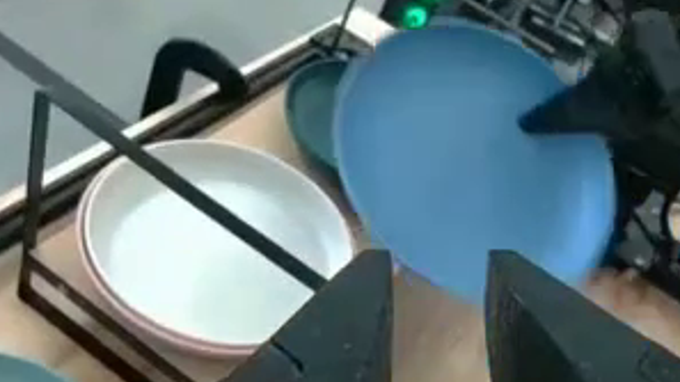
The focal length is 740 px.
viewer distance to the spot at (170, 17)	99 in.
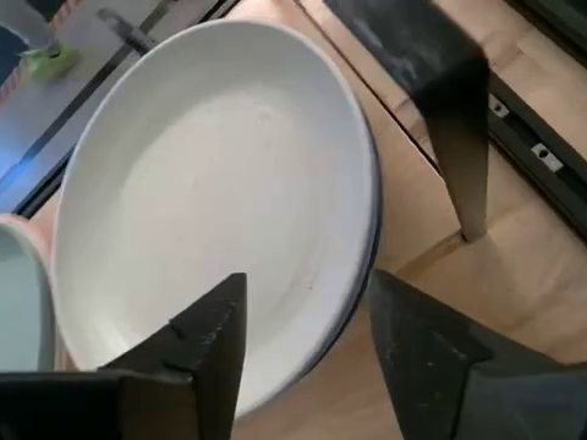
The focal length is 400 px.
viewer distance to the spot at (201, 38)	8 in.
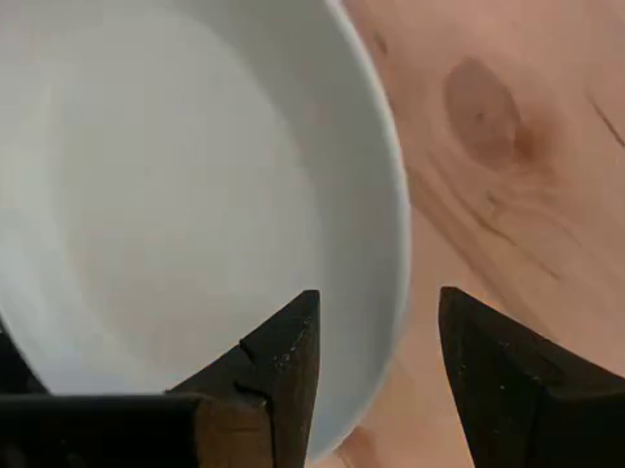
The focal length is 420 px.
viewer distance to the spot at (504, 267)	5 in.
